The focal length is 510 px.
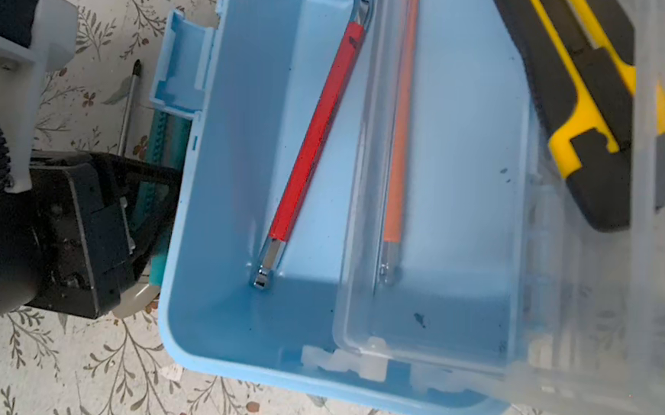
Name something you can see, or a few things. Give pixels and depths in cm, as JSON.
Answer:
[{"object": "red hex key", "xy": [316, 132], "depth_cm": 29.5}, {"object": "yellow-black utility knife", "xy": [563, 38], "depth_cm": 17.3}]

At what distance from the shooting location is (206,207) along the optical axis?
25.4 centimetres

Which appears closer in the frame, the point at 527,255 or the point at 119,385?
the point at 527,255

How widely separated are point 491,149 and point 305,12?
14.6 cm

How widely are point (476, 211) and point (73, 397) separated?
0.267 m

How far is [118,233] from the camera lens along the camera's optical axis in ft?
0.821

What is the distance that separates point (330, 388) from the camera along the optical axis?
19.8 cm

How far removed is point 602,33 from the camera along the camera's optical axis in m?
0.168

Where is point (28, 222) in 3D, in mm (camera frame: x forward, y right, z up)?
(232, -132, -6)

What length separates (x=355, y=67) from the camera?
302 millimetres

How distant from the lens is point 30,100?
22.7cm

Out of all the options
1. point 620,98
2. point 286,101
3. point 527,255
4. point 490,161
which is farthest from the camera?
point 286,101

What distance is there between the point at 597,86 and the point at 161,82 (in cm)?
19.8

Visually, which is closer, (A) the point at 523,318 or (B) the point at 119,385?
(A) the point at 523,318

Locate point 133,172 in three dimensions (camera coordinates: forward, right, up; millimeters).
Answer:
(268, -101, 17)

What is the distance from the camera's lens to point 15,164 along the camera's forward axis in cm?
22.1

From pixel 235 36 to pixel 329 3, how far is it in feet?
0.267

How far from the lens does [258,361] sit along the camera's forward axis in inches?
8.55
